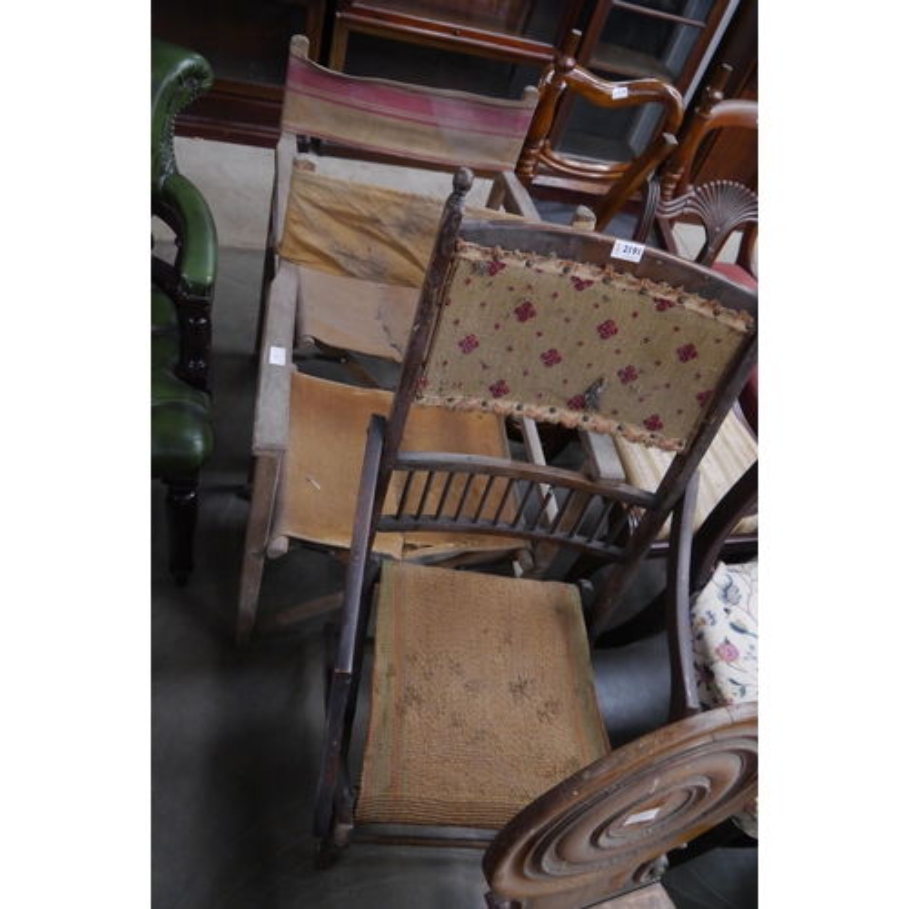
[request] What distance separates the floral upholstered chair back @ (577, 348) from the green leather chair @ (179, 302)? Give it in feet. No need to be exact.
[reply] 2 feet
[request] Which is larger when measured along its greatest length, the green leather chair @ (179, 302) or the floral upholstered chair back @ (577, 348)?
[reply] The green leather chair
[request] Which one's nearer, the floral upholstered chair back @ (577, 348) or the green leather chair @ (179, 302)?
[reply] The floral upholstered chair back
